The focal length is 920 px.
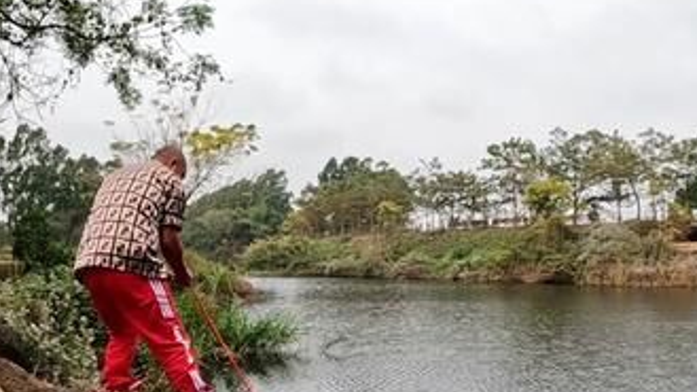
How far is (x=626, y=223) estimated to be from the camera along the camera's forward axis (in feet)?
174

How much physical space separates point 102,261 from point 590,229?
4982cm

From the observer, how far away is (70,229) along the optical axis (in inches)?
1815

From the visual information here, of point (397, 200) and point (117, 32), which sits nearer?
point (117, 32)

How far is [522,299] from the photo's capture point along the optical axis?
34505mm

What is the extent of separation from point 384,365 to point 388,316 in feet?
35.2

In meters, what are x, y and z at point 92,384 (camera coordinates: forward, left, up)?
(7.37, 2.08, -1.53)

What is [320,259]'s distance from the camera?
67.6 metres

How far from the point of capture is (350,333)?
898 inches

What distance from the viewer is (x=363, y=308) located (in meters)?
31.5

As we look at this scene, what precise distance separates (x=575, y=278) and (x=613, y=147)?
1169cm

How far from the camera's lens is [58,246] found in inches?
685

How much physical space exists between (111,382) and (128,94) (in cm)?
952

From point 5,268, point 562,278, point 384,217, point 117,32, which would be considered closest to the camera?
point 117,32

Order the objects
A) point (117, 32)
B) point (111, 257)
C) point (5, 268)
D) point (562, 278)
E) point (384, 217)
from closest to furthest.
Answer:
point (111, 257) < point (117, 32) < point (5, 268) < point (562, 278) < point (384, 217)

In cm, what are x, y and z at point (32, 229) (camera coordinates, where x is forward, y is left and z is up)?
(1739, 601, -65)

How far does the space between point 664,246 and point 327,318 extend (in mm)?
26893

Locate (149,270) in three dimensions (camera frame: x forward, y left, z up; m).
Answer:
(4.74, 1.03, -0.38)

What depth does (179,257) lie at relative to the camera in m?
4.87

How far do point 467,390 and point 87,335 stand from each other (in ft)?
20.5

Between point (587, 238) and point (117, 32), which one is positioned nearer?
point (117, 32)

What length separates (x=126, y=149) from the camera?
2937 cm
